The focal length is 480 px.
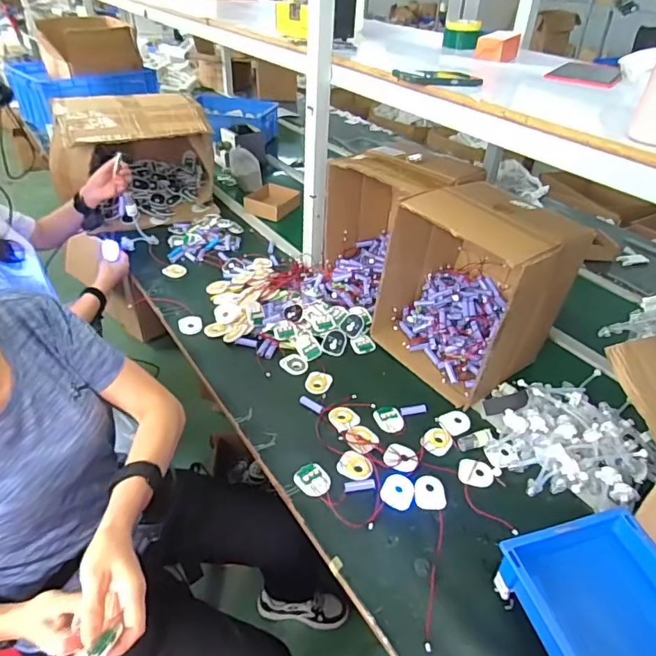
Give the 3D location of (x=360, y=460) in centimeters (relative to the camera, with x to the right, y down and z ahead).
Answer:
(6.0, 23.4, 87.3)

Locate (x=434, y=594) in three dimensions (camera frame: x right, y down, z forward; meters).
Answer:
(0.154, 0.380, 0.705)

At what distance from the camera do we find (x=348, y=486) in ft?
2.72

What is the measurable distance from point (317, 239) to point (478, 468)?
75.2cm

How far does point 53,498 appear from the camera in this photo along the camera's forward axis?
0.69 meters

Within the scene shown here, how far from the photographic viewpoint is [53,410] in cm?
68.8

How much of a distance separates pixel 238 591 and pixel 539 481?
1033 millimetres

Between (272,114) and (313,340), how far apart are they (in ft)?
5.86

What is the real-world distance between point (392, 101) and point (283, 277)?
0.54 metres

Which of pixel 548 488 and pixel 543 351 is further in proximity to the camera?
pixel 543 351

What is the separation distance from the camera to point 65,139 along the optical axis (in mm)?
1421

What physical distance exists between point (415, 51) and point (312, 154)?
3.159ft

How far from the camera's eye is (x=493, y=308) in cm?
108.7

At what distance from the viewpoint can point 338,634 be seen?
1.39m

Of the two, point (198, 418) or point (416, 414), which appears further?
point (198, 418)

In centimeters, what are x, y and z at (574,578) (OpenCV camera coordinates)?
(36.7, 37.0, 71.8)

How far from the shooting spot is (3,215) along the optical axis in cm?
126.4

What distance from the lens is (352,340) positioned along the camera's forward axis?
1.14 meters

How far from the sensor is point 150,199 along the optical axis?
5.519 feet

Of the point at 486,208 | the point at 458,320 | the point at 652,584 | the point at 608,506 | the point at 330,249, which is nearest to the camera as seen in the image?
the point at 652,584

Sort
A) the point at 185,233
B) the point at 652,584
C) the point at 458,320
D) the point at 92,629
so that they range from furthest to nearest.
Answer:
the point at 185,233 > the point at 458,320 > the point at 652,584 > the point at 92,629

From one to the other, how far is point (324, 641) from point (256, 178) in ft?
5.11

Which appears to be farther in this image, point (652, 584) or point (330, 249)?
point (330, 249)
